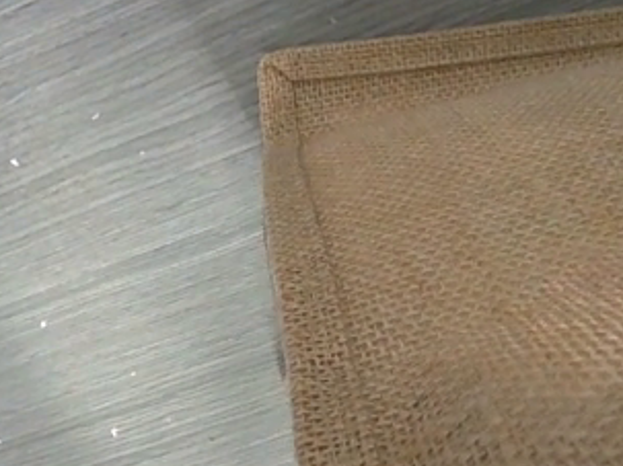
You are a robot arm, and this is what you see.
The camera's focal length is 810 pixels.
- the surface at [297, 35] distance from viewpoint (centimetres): 29
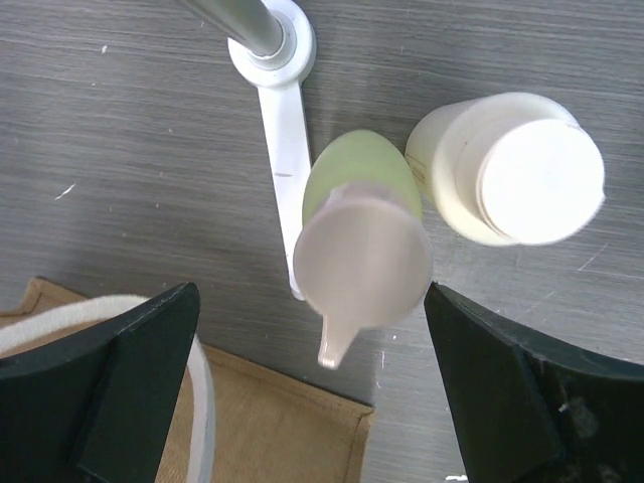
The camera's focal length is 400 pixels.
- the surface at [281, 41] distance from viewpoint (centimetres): 24
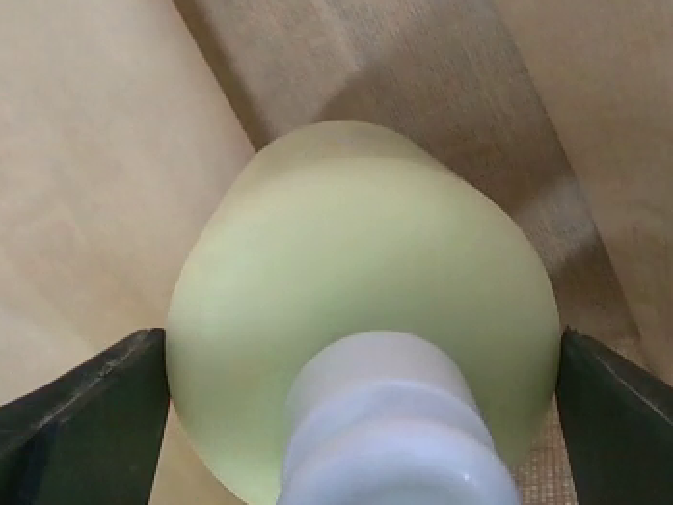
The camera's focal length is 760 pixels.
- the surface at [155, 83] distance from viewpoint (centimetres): 27
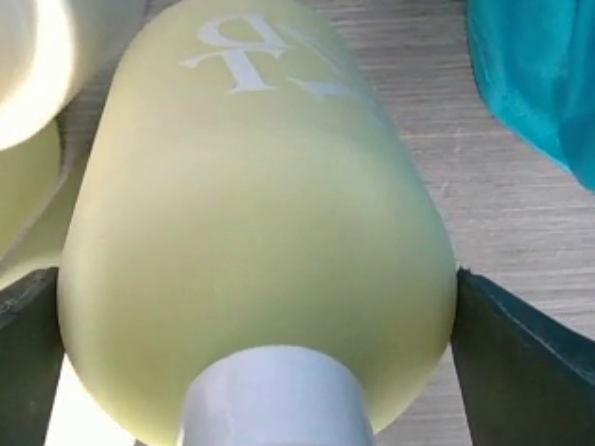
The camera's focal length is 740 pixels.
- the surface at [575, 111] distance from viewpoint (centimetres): 30
